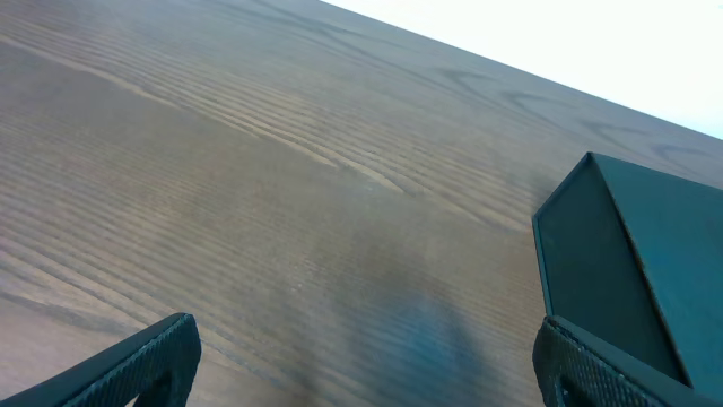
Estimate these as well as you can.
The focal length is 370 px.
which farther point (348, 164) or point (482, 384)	point (348, 164)
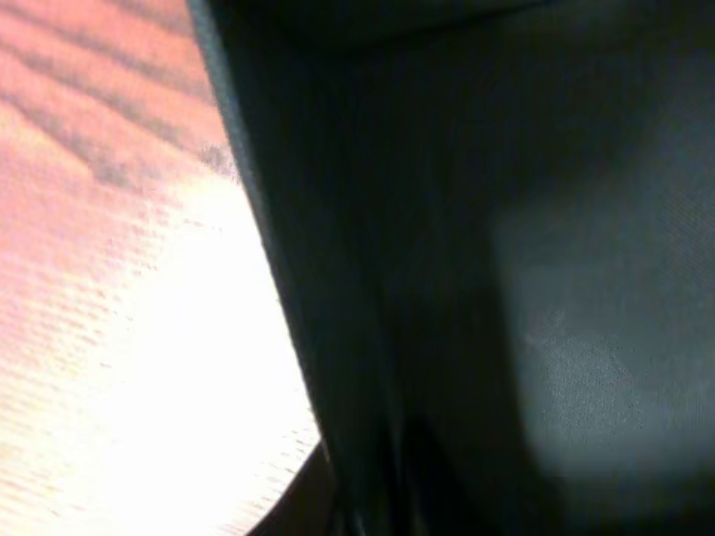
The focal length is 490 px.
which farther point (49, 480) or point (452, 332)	point (49, 480)
